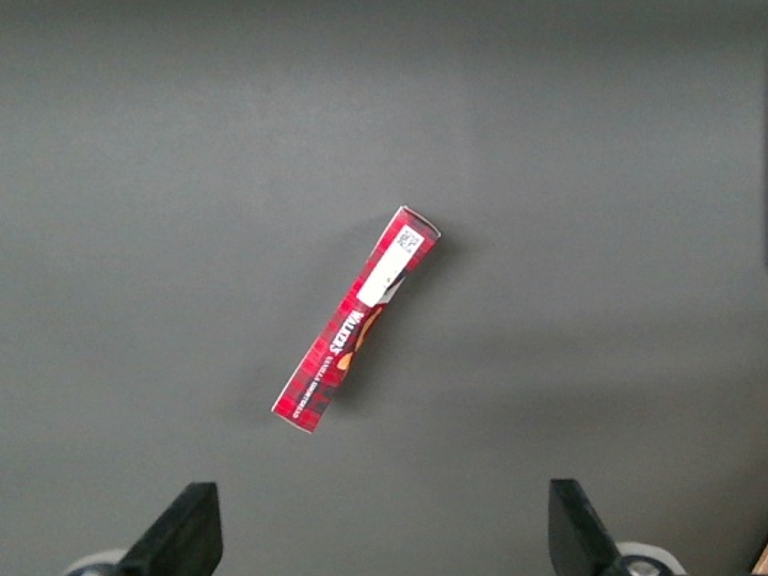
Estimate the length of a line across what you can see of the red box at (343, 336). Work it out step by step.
Real size: about 21.8 cm
Endpoints: (289, 421), (422, 216)
Apparent size = sqrt((422 - 289)^2 + (421 - 216)^2) = 244 px
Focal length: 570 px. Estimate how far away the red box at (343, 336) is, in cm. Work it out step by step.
Distance from the camera = focal length * real size / apparent size = 570 * 21.8 / 244 = 50.9 cm
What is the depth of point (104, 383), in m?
0.577
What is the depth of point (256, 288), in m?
0.562
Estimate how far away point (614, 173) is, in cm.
54.5
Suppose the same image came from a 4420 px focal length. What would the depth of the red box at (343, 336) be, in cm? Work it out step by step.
Distance from the camera = focal length * real size / apparent size = 4420 * 21.8 / 244 = 394.9 cm
